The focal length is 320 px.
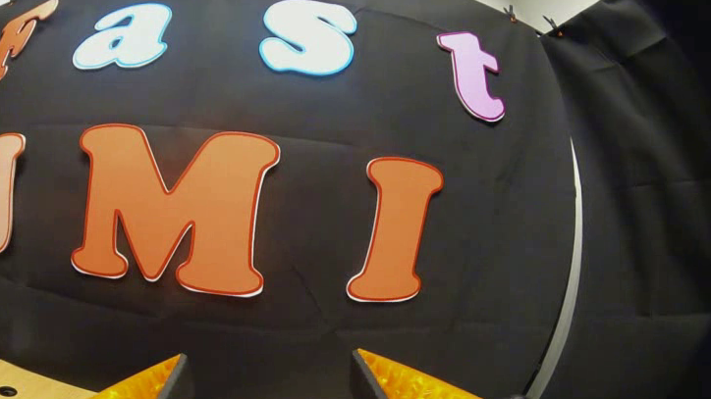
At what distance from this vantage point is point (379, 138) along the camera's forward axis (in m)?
0.556

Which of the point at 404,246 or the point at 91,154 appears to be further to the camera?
the point at 404,246

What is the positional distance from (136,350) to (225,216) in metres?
0.365

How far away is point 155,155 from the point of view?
0.418 metres

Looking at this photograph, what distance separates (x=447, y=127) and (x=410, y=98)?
101 millimetres

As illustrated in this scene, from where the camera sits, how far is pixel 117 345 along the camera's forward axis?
408 mm

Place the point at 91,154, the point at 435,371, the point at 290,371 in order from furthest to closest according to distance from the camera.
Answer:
the point at 435,371
the point at 290,371
the point at 91,154

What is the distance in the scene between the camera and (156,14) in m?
0.433

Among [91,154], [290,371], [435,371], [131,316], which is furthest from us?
[435,371]

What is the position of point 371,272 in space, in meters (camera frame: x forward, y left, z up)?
(0.561, -0.034, -0.148)

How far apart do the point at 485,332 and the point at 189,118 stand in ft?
2.740

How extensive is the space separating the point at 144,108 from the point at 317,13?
1.322ft

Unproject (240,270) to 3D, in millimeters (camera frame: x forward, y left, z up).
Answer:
(473, 185, -131)

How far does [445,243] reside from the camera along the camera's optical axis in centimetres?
61.7

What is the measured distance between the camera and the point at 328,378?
0.570 meters

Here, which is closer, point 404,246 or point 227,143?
point 227,143

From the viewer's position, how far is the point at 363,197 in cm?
54.6

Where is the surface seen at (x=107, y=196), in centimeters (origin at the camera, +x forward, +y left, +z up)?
(38.6, 38.9, 1.5)

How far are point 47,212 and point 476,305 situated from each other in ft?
3.015

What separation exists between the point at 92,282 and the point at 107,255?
77mm

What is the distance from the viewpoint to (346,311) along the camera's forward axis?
555 mm

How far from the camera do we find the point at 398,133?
1.872ft

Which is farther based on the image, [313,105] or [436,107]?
[436,107]
